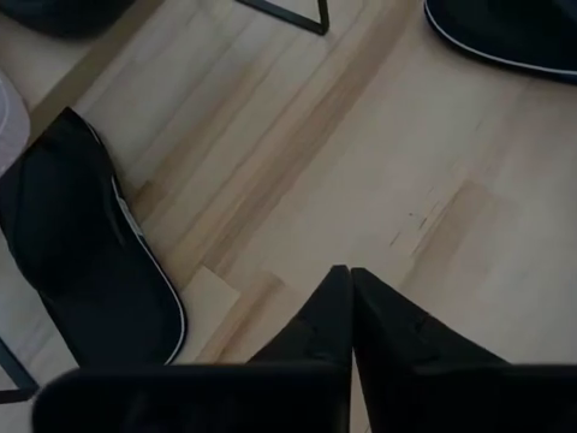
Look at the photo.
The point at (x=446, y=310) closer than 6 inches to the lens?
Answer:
nope
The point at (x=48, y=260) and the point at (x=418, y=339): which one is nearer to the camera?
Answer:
point at (x=418, y=339)
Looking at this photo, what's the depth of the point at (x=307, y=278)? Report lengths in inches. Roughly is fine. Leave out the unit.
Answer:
11
